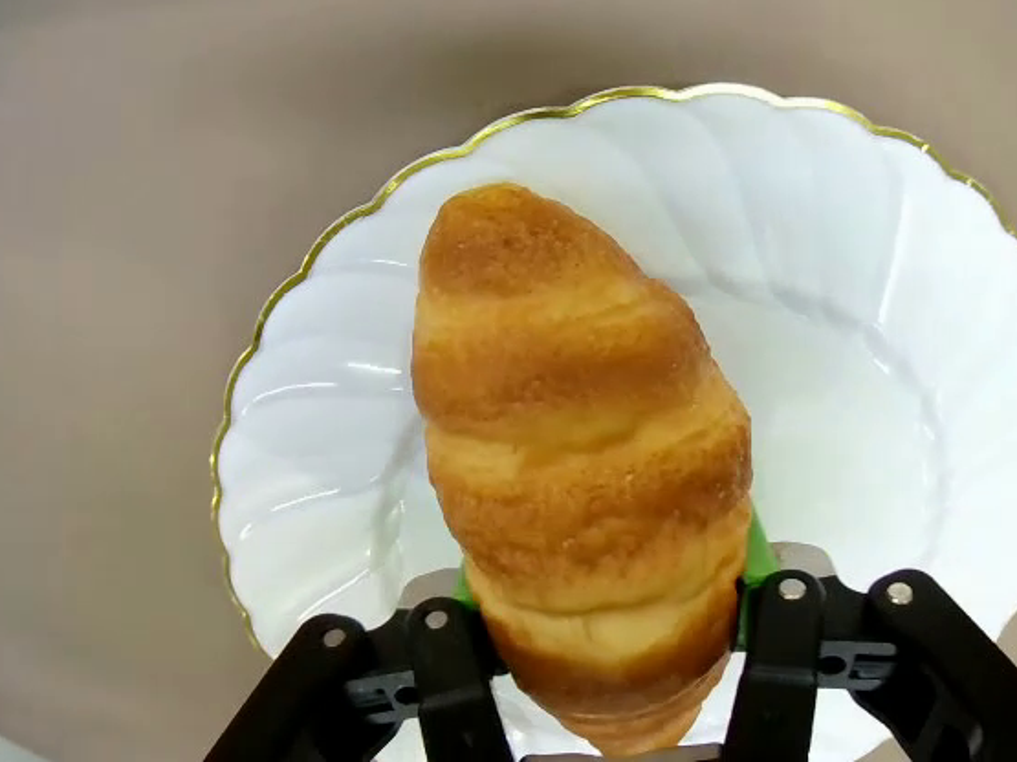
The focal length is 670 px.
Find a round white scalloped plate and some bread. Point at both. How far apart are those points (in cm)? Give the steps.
Round white scalloped plate: pixel (891, 343), depth ≈ 13.1 cm
Bread: pixel (579, 453), depth ≈ 9.7 cm
Offset across the image ≈ 7.0 cm
Depth offset = 13.1 − 9.7 = 3.4 cm
Total distance = √(offset across the image² + depth offset²) = √(7.0² + 3.4²) = 7.8 cm
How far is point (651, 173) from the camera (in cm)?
11.6
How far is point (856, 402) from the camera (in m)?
0.136
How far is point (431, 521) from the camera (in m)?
0.148
